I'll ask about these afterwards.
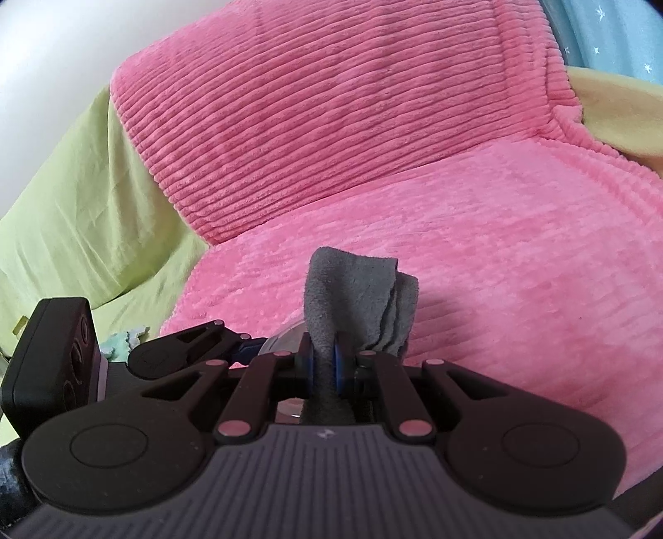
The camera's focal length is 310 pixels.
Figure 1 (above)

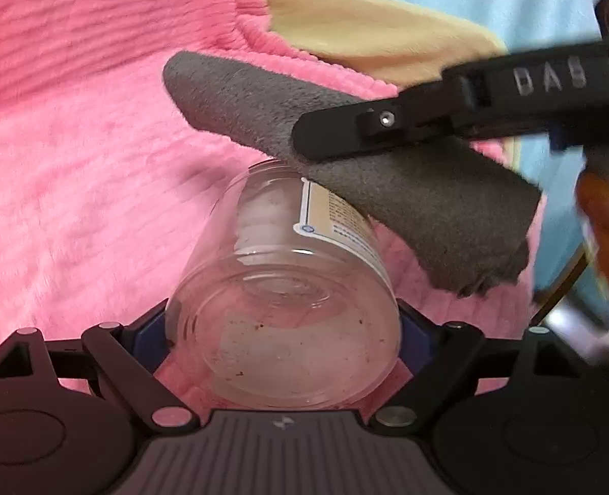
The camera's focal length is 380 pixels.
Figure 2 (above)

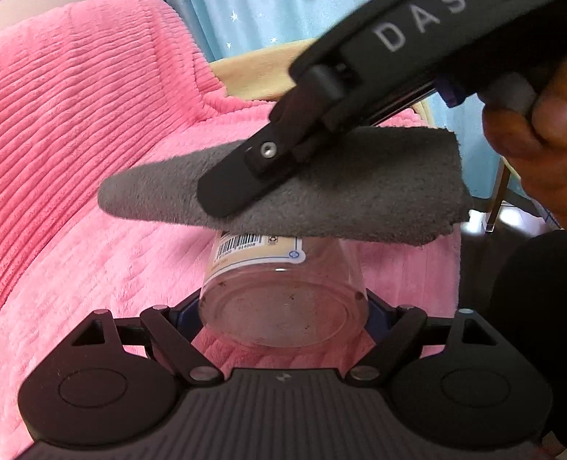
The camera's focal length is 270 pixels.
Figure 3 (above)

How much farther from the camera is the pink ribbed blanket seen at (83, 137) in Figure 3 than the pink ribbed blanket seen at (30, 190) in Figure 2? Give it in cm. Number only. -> 15.5
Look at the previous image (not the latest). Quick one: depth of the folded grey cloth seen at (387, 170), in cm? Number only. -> 13.4
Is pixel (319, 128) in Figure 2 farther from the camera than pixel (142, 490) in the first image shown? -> Yes
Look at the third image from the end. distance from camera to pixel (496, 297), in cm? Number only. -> 24.6
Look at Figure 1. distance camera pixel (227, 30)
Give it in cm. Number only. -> 37.7
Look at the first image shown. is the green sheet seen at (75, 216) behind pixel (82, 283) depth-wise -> No
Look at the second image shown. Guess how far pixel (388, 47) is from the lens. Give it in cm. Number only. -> 49.4
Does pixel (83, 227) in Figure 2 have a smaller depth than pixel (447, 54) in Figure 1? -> Yes
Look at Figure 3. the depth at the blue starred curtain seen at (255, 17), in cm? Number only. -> 51.4
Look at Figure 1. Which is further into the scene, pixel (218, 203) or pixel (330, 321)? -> pixel (218, 203)
